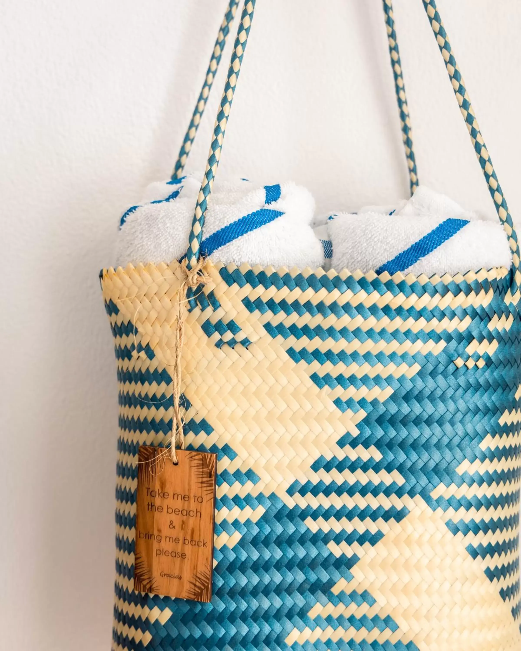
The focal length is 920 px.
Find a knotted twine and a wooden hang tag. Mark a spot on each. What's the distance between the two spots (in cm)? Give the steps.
Knotted twine: pixel (182, 315), depth ≈ 61.2 cm
Wooden hang tag: pixel (174, 523), depth ≈ 60.7 cm
Gap in the image plane ≈ 13.8 cm
Depth gap = 61.2 - 60.7 = 0.5 cm
Total distance = sqrt(gap in the image plane^2 + depth gap^2) = sqrt(13.8^2 + 0.5^2) = 13.8 cm
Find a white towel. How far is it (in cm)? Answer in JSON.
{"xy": [225, 224], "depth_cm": 62.1}
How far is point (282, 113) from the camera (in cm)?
79.7
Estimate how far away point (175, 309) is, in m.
0.615
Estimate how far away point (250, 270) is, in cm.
61.4
